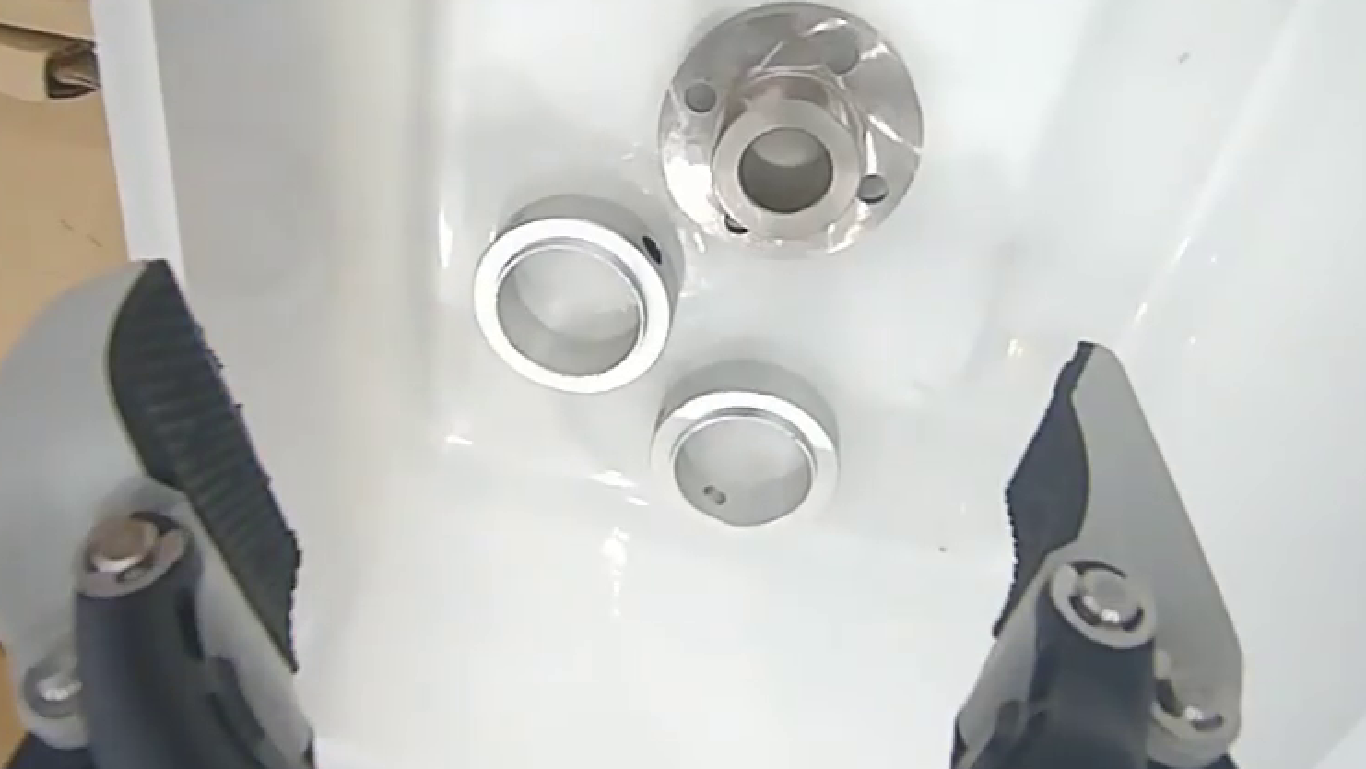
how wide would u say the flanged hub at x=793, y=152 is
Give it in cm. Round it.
5cm
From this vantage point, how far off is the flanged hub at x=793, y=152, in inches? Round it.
7in
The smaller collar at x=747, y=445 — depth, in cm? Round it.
24cm
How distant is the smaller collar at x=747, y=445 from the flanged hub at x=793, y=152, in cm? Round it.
9cm
